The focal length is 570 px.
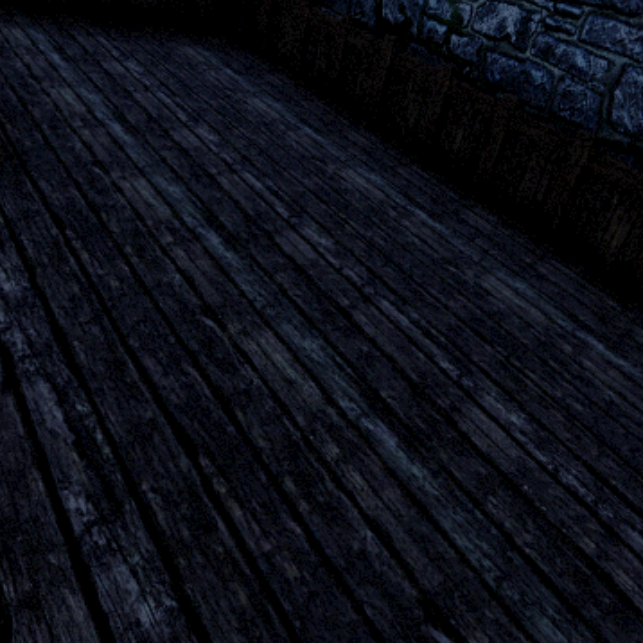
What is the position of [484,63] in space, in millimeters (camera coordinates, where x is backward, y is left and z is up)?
(-5824, -1765, 2804)

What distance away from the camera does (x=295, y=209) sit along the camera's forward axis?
4750 mm

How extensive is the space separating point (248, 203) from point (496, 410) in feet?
8.48

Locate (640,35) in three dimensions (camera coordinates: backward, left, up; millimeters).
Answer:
(-4399, -2742, 2473)

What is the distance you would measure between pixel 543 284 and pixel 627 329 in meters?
0.74

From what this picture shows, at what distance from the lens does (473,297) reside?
4150 millimetres

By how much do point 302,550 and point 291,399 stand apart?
0.82m

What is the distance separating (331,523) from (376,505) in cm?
22

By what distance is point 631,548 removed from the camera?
8.56 ft

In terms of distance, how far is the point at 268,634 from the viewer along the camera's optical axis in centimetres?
211

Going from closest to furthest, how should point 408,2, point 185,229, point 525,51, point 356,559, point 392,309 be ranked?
point 356,559 < point 392,309 < point 185,229 < point 525,51 < point 408,2

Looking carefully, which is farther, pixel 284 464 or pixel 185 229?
pixel 185 229

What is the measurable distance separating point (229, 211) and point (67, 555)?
111 inches

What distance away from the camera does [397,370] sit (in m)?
3.34

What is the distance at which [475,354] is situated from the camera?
3.59 metres

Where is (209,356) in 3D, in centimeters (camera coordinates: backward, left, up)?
(-317, 56, -17)

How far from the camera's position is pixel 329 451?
2785 mm

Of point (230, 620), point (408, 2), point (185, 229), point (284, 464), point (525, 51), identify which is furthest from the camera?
point (408, 2)

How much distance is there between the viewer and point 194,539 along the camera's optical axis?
2354mm

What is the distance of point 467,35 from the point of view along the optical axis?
5916 millimetres

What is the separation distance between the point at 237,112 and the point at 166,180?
2089mm

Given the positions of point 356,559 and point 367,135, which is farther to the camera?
point 367,135
